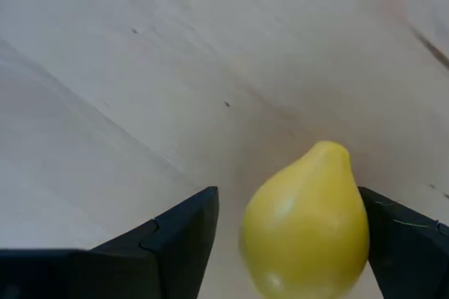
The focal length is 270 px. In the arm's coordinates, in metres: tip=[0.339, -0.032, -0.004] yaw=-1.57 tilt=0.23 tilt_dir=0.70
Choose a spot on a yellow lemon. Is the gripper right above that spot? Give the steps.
Yellow lemon: pixel (304, 223)
Going straight down, the gripper lands at: (288, 198)
Error right in the picture ≈ 0.007 m
Error up in the picture ≈ 0.004 m
Picture right, in the arm's axes = (cos(yaw), sin(yaw)) = (cos(-1.57), sin(-1.57)) = (0.001, -1.000)
Picture up, in the arm's axes = (-sin(yaw), cos(yaw)) = (1.000, 0.001)
Move = error right · picture right + error up · picture up = 0.007 · (0.001, -1.000) + 0.004 · (1.000, 0.001) = (0.004, -0.007) m
Goal = tip + move = (0.339, -0.032) + (0.004, -0.007) = (0.343, -0.039) m
Length of the move = √(0.004² + (-0.007)²) = 0.008 m
Lined up (within 0.02 m)? 0.008 < 0.02, so yes
